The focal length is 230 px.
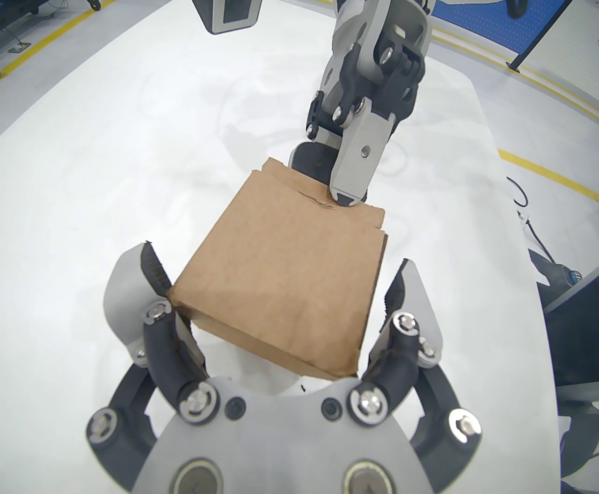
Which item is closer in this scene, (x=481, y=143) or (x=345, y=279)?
(x=345, y=279)

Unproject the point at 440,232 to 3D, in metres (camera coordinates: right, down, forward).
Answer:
(0.169, -0.020, 0.242)

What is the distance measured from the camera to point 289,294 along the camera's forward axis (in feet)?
0.32

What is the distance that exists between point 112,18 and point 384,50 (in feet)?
8.13

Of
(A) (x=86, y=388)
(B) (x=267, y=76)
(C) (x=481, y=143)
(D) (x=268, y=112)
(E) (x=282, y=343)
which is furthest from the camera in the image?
(C) (x=481, y=143)

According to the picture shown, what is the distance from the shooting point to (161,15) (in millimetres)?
327

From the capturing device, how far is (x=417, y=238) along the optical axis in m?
0.23

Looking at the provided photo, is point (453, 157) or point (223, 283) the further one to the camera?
point (453, 157)

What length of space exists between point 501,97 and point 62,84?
2.81 meters

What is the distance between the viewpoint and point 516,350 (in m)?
0.20

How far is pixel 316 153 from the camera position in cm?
16.5

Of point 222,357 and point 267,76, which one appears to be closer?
point 222,357

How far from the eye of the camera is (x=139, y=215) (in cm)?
18.6

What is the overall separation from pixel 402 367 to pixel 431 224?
226 millimetres

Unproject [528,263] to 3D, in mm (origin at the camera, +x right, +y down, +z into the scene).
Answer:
(292, 15, 251)

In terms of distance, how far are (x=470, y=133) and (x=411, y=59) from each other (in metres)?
0.35

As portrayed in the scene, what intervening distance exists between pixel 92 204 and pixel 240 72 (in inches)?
9.92

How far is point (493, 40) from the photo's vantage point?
2.06 metres

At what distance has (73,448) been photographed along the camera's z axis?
116 mm

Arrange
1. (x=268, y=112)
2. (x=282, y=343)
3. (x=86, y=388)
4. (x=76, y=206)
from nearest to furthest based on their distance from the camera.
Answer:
(x=282, y=343), (x=86, y=388), (x=76, y=206), (x=268, y=112)

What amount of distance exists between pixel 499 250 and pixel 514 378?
14.0cm

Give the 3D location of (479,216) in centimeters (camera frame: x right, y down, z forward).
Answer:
(24.0, -4.2, 26.7)

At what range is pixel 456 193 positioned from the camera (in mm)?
275
